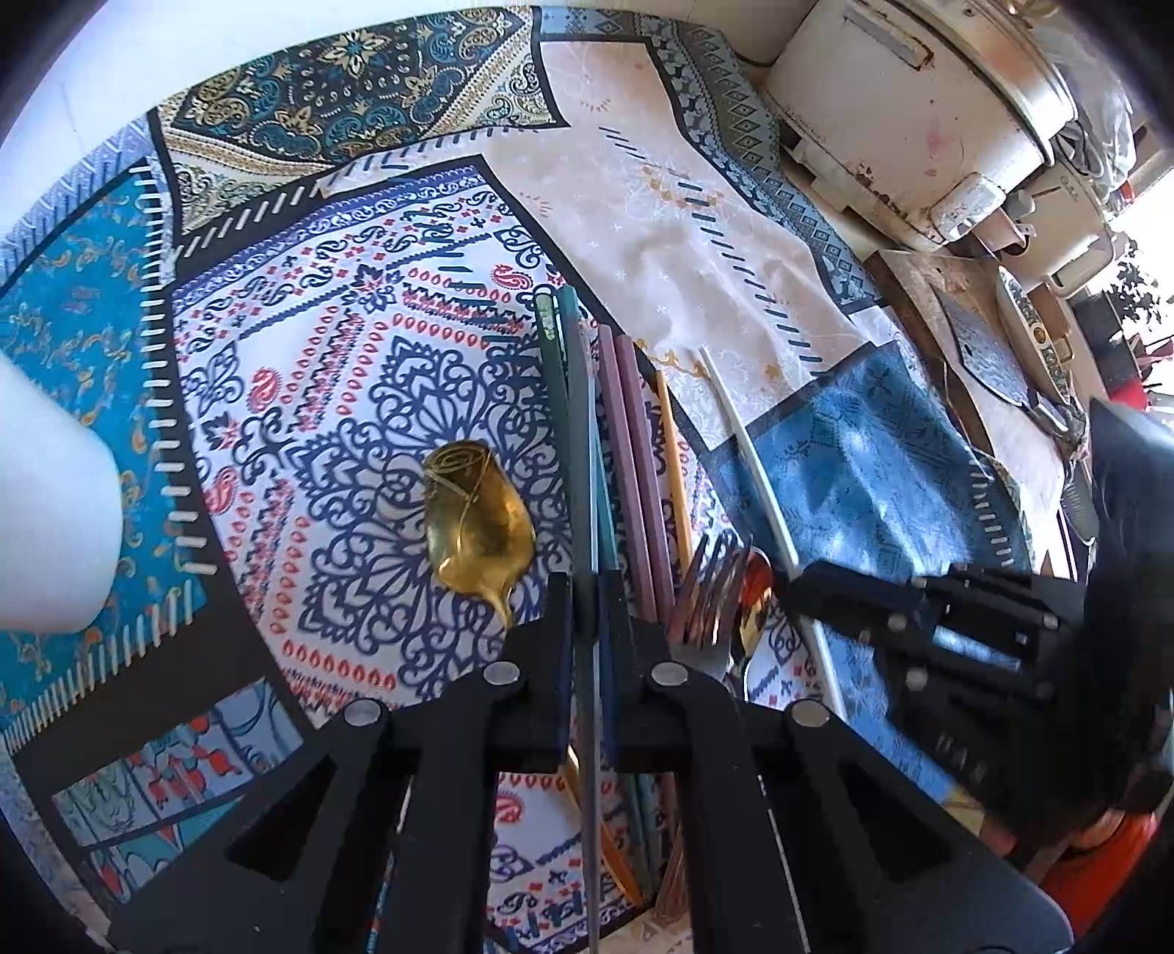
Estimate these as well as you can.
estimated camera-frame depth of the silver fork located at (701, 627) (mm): 142
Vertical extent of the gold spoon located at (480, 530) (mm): 17
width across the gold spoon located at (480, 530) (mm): 33
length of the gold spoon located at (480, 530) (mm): 48
